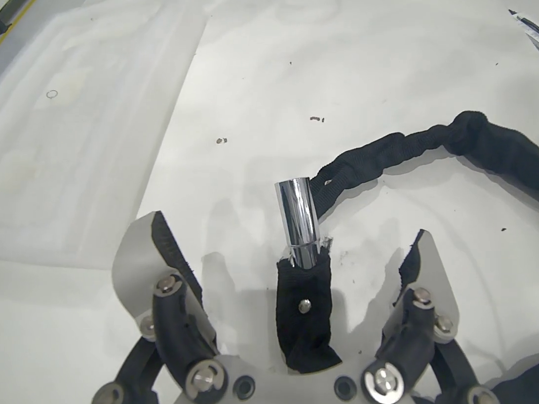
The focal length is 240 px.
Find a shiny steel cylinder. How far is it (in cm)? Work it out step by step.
Pixel: (299, 218)
Edge pixels: (291, 179), (310, 267)
Size in pixels = √((310 − 291)² + (267 − 179)²) = 90 px
Real size ≈ 4.5 cm
Depth = focal length × real size ÷ size in pixels = 240 × 4.5 ÷ 90 = 12.0 cm
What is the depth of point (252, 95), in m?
0.211
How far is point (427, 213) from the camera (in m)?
0.149
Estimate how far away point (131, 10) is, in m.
0.248
